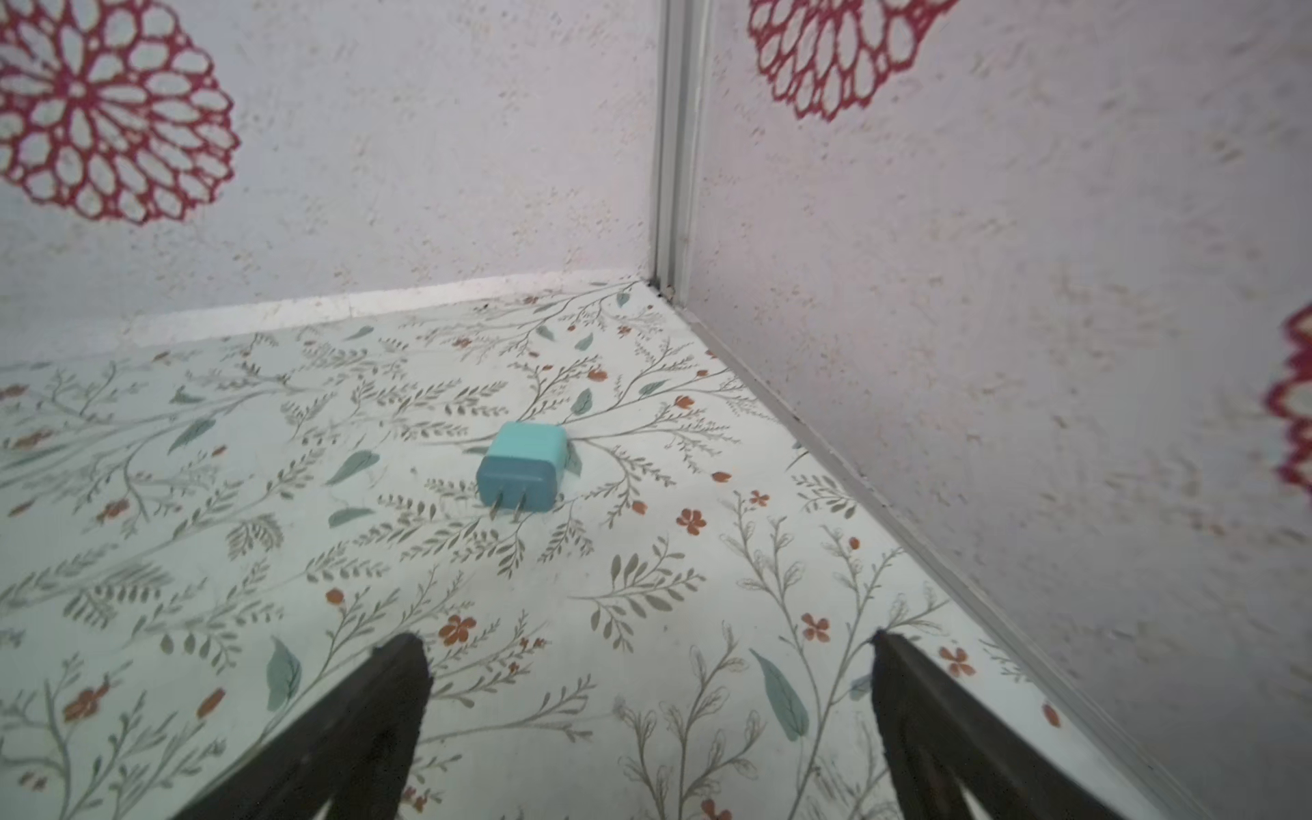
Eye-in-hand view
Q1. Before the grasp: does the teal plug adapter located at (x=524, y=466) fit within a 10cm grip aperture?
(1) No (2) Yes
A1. (2) Yes

